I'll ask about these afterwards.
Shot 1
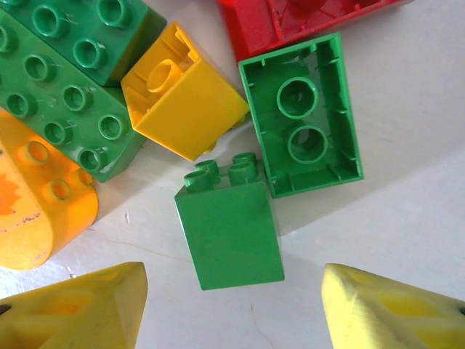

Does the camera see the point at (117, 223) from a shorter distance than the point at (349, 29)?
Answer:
No.
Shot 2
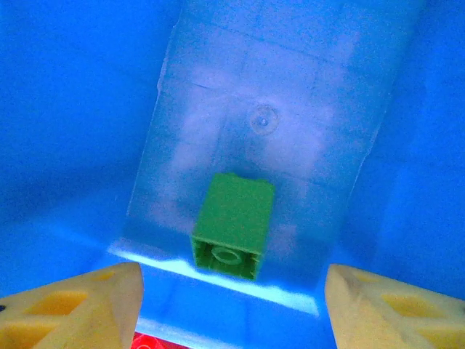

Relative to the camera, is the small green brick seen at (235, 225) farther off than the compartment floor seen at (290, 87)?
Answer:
No.
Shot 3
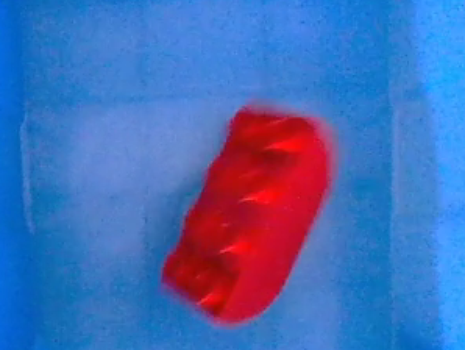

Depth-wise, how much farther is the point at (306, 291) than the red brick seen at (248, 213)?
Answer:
Approximately 1.2 inches.
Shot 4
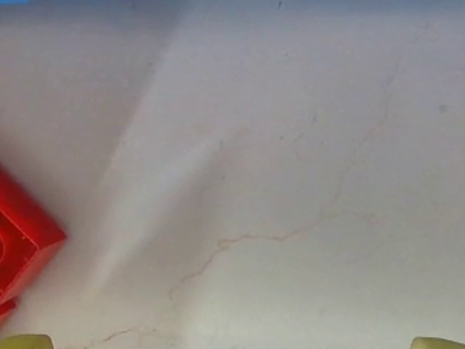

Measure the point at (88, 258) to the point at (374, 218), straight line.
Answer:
Approximately 4.2 inches.
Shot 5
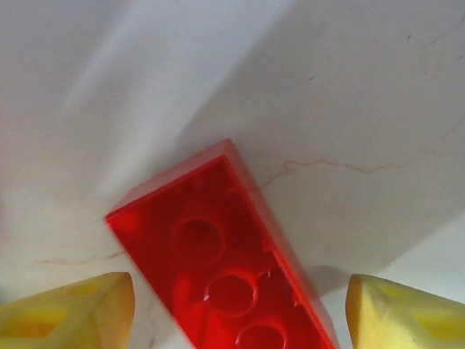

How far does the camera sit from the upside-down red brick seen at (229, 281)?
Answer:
Approximately 3.5 inches.
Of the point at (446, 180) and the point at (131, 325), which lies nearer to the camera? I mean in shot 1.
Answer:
The point at (131, 325).
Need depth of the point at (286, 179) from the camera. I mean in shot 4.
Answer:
Approximately 7.8 inches.
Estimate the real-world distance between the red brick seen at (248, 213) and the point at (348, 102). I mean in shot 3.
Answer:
Approximately 2.3 inches.
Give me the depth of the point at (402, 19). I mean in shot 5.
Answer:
Approximately 3.3 inches.
